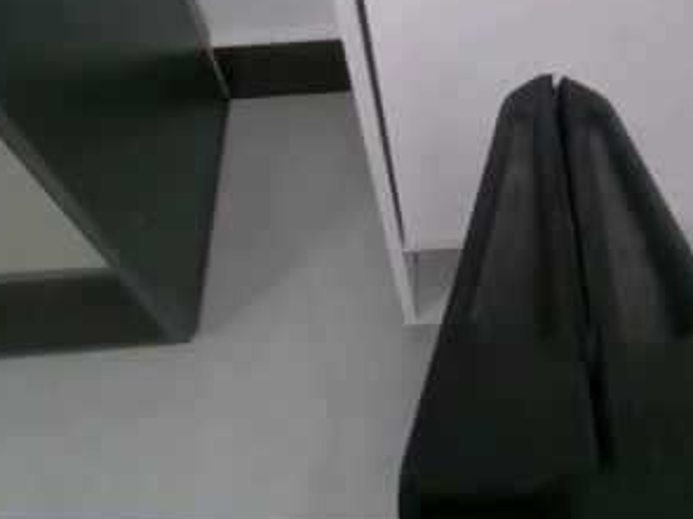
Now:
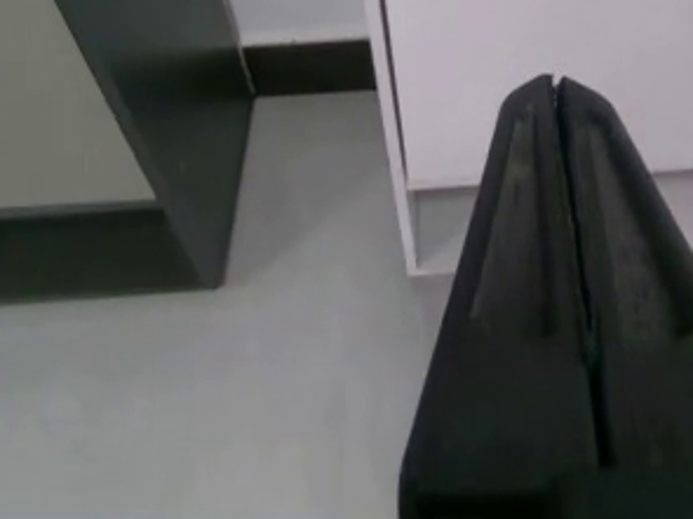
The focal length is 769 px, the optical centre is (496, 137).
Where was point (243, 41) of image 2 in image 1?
[212, 41]
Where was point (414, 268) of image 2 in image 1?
[412, 317]
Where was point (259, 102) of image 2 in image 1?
[235, 105]
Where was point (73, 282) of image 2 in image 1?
[25, 336]
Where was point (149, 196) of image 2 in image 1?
[99, 262]
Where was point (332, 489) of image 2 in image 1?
out of view
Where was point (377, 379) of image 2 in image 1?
[371, 450]
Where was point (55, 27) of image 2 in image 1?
out of view
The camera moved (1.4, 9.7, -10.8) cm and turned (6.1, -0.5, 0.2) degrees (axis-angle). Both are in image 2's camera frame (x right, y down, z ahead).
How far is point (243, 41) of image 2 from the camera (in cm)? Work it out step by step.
Match in image 1: (212, 41)
Lens distortion: small
With the camera's turn undone = (212, 41) rotated by (-6.1, 0.5, -0.2) degrees = (222, 125)
Disparity in y = 125 - 41 = 84 px
Pixels from centre = 125 - 137 = -12 px
Depth = (focal length · move down - pixels from centre · move ahead) / disparity = (769 · 9.7 - (-12) · (-10.8)) / 84 = (7459.3 - 129.6) / 84 = 7329.7 / 84 = 87.3 cm
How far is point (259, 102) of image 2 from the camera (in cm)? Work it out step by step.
Match in image 1: (235, 105)
Lens distortion: small
With the camera's turn undone = (235, 105) rotated by (-6.1, 0.5, -0.2) degrees = (242, 188)
Disparity in y = 188 - 102 = 86 px
Pixels from centre = 188 - 137 = 51 px
Depth = (focal length · move down - pixels from centre · move ahead) / disparity = (769 · 9.7 - 51 · (-10.8)) / 86 = (7459.3 - (-550.8)) / 86 = 8010.1 / 86 = 93.1 cm
